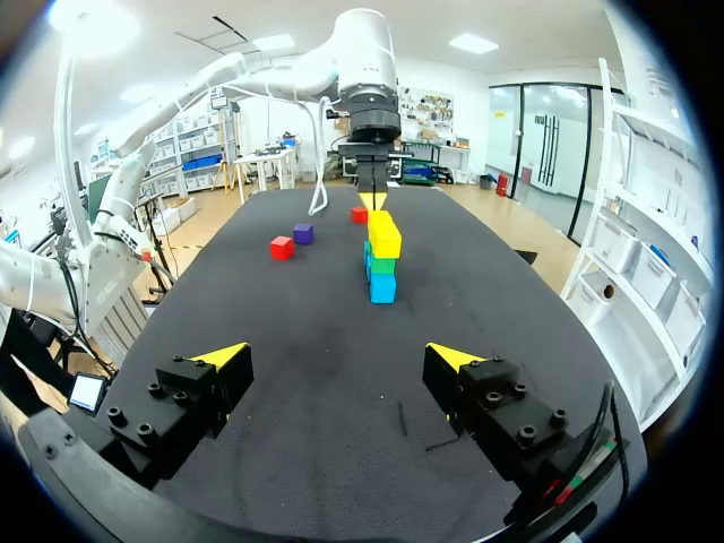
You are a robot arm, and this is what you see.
Straight-line distance, the point at 456,387 to the point at 387,428, in mm? 142 mm.
From the camera's point of view, which is nearer: the point at 216,108 or the point at 167,160? The point at 216,108.
How far back is the point at 303,69 relative to the point at 456,387, as seen by the camera, in mm? 244 mm.
